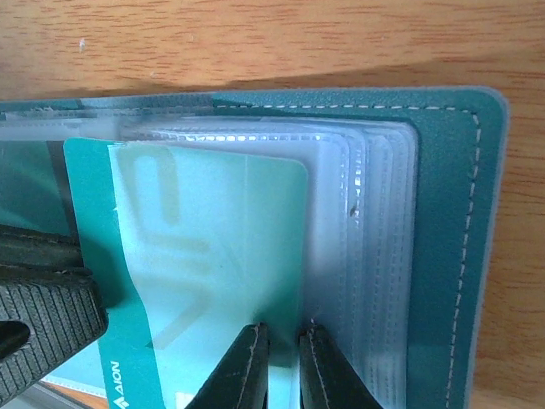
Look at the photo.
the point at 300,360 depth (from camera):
85 mm
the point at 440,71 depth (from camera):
70 mm
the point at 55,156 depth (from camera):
112 mm
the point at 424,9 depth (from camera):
68 mm
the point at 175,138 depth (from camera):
87 mm
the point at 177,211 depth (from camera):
90 mm
